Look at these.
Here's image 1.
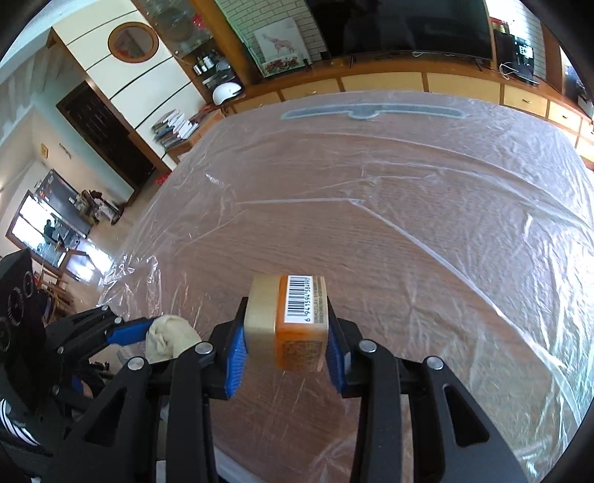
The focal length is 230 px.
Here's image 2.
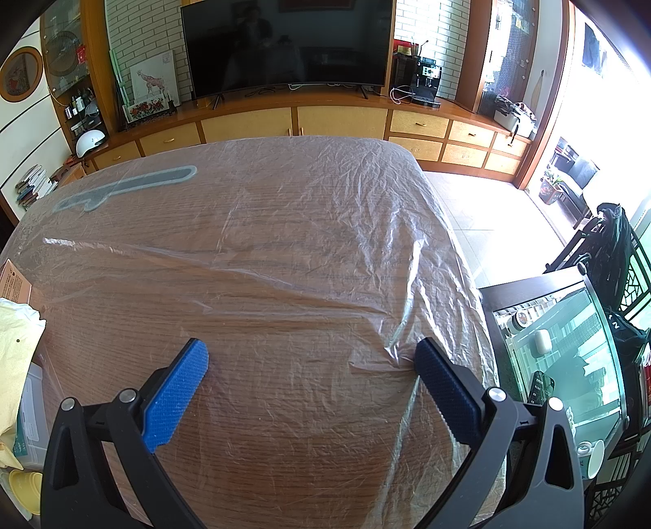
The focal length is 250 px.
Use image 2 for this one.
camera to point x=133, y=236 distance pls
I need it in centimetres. 15.5
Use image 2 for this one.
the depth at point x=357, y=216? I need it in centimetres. 16.2
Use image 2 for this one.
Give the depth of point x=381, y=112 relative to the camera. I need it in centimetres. 123.7
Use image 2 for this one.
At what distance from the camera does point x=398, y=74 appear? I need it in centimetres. 116.8
